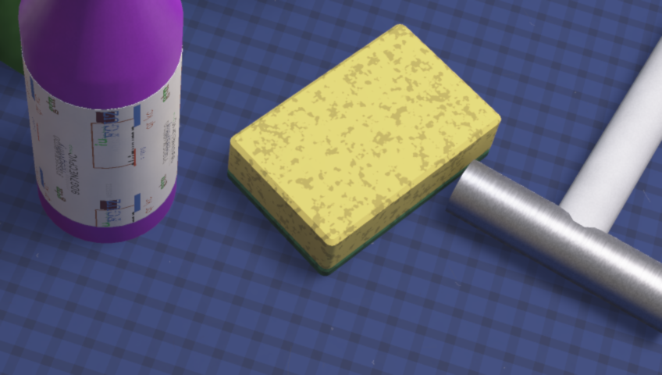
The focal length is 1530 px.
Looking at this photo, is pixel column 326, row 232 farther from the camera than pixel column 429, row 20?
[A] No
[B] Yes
A
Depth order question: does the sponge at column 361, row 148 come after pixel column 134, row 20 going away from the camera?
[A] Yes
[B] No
A
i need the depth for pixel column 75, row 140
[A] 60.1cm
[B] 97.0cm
A
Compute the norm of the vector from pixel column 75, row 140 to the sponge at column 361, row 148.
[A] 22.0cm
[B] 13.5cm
B
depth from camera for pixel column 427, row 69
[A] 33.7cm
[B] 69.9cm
B
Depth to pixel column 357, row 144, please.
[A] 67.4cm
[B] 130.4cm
A
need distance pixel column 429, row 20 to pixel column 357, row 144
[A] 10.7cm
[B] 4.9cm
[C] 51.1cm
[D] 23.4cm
A
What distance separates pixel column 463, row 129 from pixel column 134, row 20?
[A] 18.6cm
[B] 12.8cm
A
